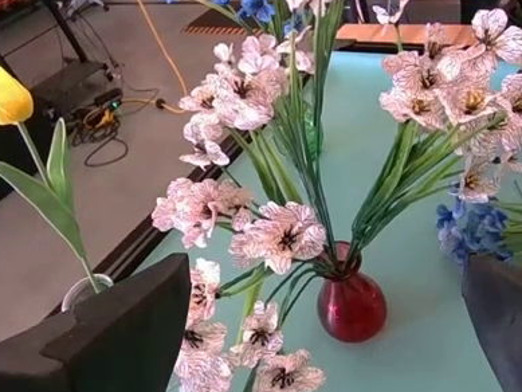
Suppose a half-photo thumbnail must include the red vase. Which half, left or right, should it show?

Right

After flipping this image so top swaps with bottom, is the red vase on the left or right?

Right

